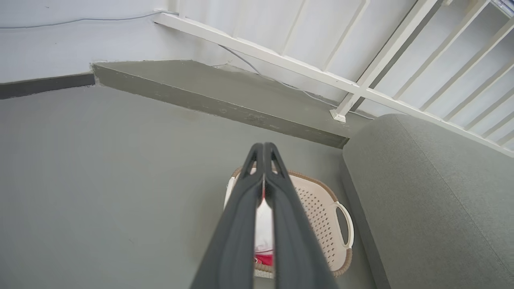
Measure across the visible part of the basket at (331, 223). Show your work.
Actual size ~ 20.4 cm
Endpoints: (311, 178), (349, 264)
Apparent size = sqrt((349 - 311)**2 + (264 - 178)**2) = 94 px
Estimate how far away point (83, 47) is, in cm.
56.8
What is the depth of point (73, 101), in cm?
58.3
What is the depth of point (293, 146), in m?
0.809
